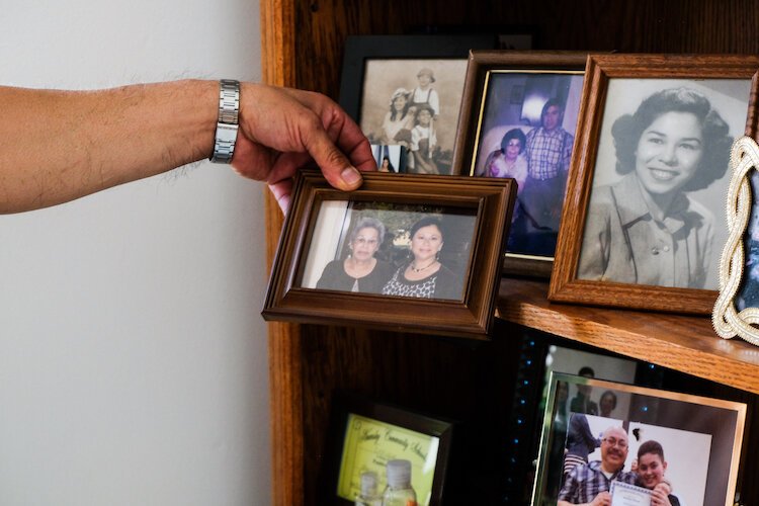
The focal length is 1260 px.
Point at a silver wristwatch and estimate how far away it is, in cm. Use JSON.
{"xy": [227, 120], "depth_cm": 117.3}
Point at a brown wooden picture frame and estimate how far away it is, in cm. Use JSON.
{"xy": [382, 306], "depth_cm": 104.6}
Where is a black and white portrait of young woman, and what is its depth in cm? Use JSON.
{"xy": [663, 182], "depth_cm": 102.2}
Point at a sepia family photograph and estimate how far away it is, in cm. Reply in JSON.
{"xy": [412, 112], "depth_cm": 127.3}
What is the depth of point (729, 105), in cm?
100.6
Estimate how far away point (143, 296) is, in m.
1.37
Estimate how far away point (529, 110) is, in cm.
115.2
